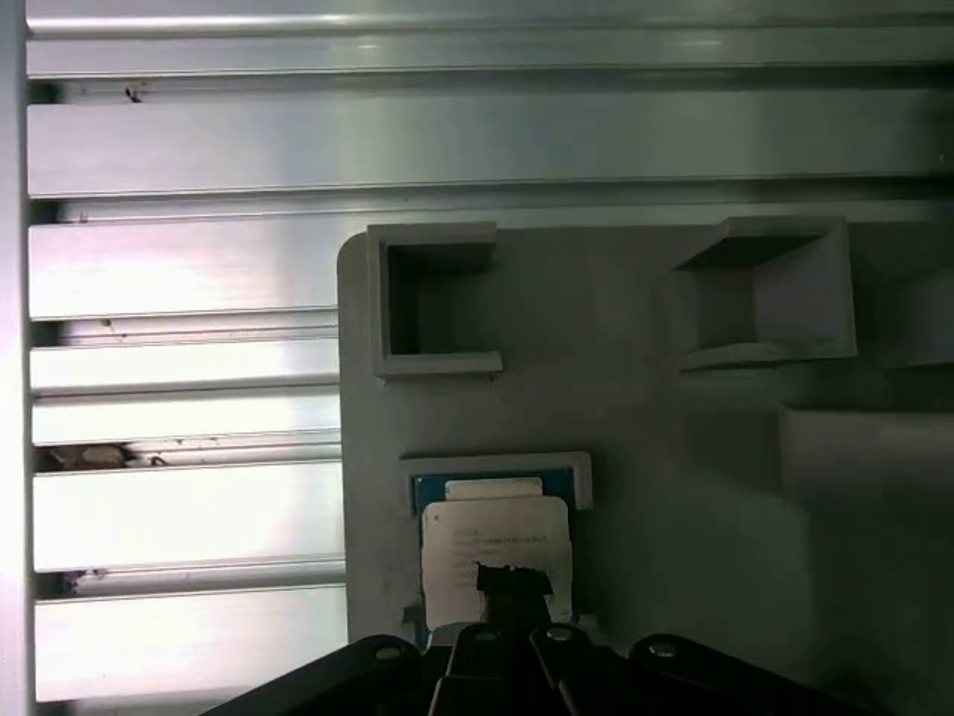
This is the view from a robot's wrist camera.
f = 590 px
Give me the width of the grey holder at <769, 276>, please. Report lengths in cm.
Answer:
~4.7 cm
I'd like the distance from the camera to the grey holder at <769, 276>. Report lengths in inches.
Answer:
~7.2 in
